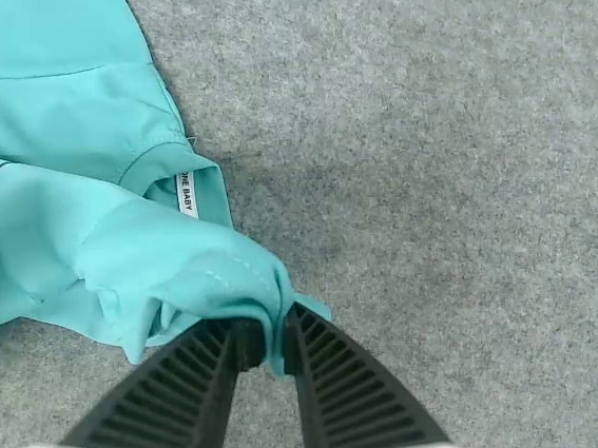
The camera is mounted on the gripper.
Seen from the camera, point [590, 395] lies at a depth of 13.1 in.
The scene depth at point [512, 219] is 12.9 in.
Of the pair point [389, 382] and point [377, 16], the one farther out is point [377, 16].
